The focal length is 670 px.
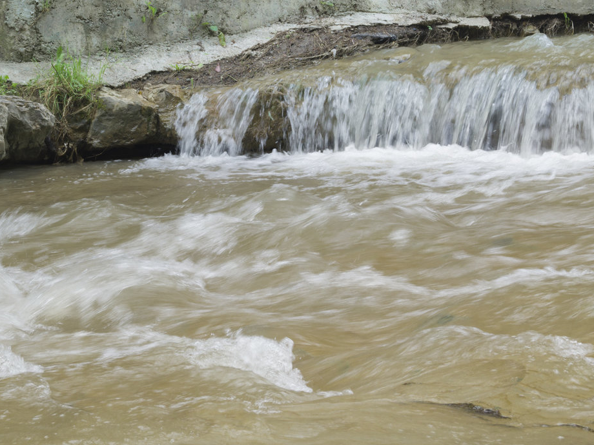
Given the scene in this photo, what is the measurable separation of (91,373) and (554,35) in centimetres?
858

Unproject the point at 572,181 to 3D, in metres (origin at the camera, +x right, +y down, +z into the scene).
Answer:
(1.89, -0.28, 4.62)

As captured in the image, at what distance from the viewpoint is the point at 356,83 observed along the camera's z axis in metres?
7.07

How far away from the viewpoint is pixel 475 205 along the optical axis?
4244mm

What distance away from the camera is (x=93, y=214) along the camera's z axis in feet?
15.3

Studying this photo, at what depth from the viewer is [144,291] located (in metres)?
3.02

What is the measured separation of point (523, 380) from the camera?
5.30 ft

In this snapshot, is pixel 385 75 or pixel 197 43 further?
pixel 197 43

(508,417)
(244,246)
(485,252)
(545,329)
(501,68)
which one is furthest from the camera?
(501,68)

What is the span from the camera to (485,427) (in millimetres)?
1385

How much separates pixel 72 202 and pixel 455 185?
9.28ft

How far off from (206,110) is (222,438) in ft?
19.8

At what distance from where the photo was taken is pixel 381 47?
28.3 feet

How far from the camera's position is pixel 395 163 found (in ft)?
19.5

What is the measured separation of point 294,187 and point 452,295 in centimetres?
267

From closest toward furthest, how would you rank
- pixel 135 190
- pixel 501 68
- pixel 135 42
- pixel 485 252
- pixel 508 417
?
pixel 508 417
pixel 485 252
pixel 135 190
pixel 501 68
pixel 135 42

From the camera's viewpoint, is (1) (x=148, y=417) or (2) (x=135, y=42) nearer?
(1) (x=148, y=417)

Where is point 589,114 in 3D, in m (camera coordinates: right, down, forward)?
(2.52, -0.93, 5.78)

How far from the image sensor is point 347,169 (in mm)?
5859

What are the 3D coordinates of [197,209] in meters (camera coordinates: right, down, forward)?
(-0.70, -0.09, 4.73)

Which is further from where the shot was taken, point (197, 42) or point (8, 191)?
point (197, 42)

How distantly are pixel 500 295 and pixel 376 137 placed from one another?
4.46 meters

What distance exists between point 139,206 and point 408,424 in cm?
385
